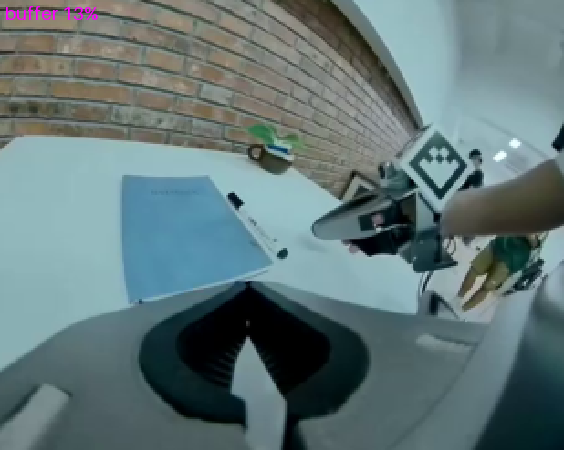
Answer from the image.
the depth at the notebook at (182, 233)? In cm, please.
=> around 20.0cm
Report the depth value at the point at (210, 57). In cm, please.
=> around 39.5cm
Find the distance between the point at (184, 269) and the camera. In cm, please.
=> around 16.8cm
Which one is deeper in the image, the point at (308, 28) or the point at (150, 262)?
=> the point at (308, 28)
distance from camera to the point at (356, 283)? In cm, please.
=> around 29.0cm
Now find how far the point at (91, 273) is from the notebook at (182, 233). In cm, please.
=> around 10.4cm
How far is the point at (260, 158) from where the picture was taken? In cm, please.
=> around 51.8cm
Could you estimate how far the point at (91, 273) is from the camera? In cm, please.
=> around 12.0cm
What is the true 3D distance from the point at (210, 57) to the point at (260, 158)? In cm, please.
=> around 35.3cm
